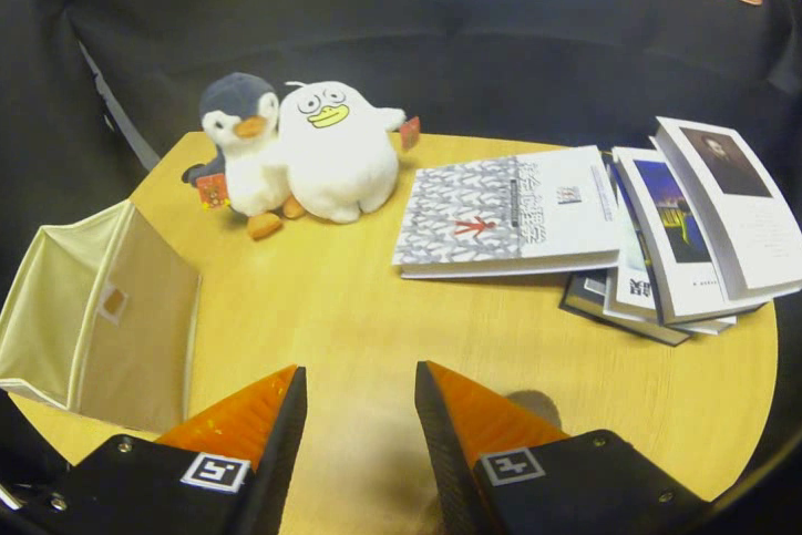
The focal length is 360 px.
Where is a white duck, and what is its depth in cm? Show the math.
Location: (337, 152)
Edge pixels: (283, 147), (399, 159)
Size in the image = √((399 − 283)² + (159 − 147)²) = 117 px
Real size ≈ 14.8 cm
Depth = focal length × real size / size in the image = 360 × 14.8 / 117 = 45.5 cm
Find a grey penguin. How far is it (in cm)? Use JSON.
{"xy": [244, 146], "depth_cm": 42.8}
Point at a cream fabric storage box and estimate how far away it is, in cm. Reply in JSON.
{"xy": [99, 318], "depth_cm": 26.2}
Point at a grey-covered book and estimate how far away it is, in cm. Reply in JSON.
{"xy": [509, 213], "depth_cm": 36.5}
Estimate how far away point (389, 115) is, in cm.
46.0
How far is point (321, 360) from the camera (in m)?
0.37
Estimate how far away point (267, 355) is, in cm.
38.7
